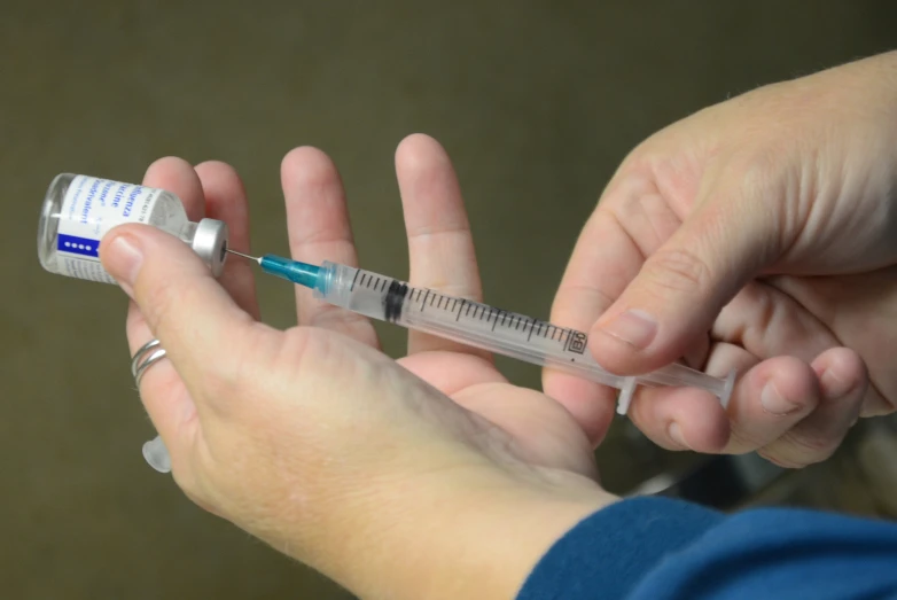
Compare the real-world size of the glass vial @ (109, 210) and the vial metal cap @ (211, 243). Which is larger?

The glass vial

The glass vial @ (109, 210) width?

About 2.3 cm

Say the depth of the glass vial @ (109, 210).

About 24.5 cm

